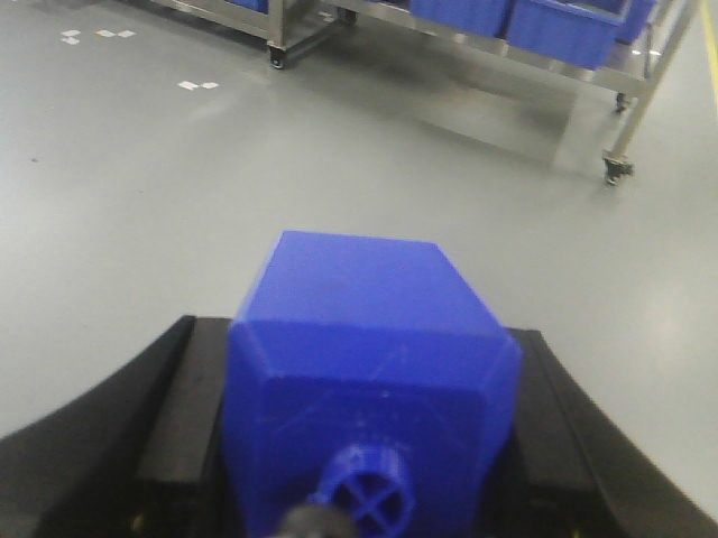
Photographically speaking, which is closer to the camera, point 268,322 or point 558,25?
point 268,322

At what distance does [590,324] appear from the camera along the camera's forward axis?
1.469 metres

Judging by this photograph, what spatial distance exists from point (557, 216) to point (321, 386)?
1.861 m

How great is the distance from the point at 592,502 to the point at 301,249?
3.60 inches

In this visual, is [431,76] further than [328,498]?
Yes

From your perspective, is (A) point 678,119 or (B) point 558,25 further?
(A) point 678,119

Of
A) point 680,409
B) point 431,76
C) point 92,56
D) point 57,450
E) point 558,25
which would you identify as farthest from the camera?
point 431,76

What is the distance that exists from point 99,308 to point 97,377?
0.201 m

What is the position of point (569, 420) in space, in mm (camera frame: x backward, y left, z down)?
(-98, -39, 31)

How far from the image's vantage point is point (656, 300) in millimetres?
1568

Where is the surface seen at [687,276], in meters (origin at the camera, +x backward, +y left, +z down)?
(-1.666, -1.026, 0.097)

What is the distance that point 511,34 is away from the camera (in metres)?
1.816

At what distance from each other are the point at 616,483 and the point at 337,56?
256.8cm

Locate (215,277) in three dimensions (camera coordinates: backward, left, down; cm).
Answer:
(-142.5, 32.9, 8.6)

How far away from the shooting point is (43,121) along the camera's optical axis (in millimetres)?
1828

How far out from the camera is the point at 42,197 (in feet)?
5.114

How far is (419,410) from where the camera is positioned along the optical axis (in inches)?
3.40

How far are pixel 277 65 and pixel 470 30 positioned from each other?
827mm

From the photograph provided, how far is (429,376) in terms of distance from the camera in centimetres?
8.7

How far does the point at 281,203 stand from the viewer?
1676mm

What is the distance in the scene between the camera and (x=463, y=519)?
3.60 inches

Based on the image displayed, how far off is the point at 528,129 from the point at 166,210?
1440 mm

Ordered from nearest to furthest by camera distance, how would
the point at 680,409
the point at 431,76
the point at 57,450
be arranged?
1. the point at 57,450
2. the point at 680,409
3. the point at 431,76
